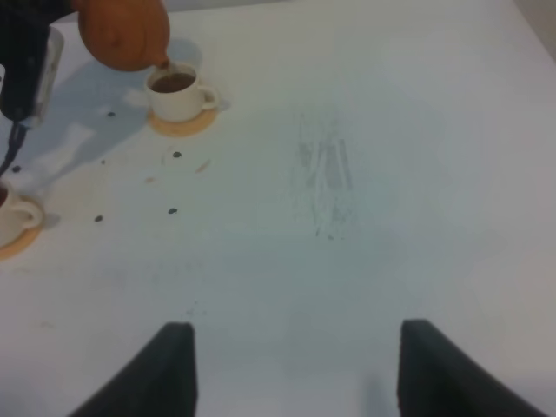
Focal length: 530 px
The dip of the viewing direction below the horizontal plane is 49 deg.
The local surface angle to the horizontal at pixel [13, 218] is 89 deg.
